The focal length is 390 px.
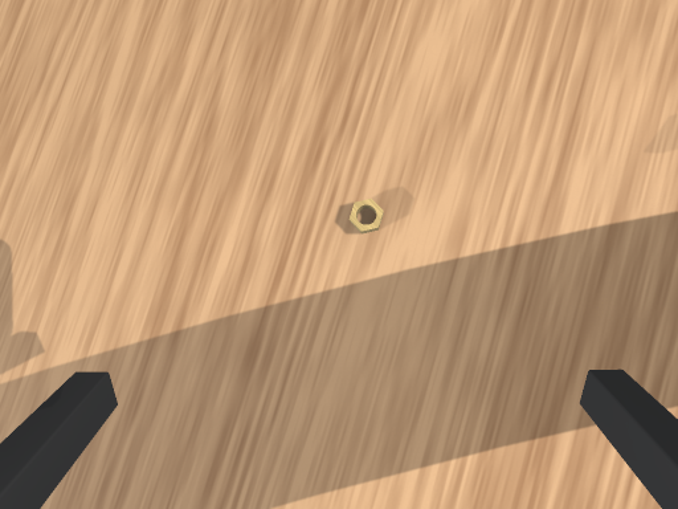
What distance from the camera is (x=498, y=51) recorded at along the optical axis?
0.171 m

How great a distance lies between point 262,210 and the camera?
0.573ft

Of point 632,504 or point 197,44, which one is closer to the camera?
point 632,504

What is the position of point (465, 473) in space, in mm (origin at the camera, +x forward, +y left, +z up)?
(153, -50, -87)

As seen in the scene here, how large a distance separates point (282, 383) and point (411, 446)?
59mm

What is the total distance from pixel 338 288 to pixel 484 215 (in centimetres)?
6.9

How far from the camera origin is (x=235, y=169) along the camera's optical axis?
7.02 inches

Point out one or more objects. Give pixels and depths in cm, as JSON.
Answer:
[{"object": "nut", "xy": [364, 206], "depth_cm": 16.5}]

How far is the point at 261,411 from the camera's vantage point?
0.165m

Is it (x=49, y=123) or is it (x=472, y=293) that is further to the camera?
(x=49, y=123)

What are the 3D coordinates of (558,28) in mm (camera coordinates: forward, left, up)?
(169, -96, 99)

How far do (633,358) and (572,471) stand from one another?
0.050 metres

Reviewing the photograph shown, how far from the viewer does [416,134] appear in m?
0.171

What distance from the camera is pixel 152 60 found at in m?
0.189

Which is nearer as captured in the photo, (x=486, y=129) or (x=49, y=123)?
(x=486, y=129)

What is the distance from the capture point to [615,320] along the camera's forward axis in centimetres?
15.3

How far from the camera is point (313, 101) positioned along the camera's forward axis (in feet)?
0.583

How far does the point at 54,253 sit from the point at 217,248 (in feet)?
0.265
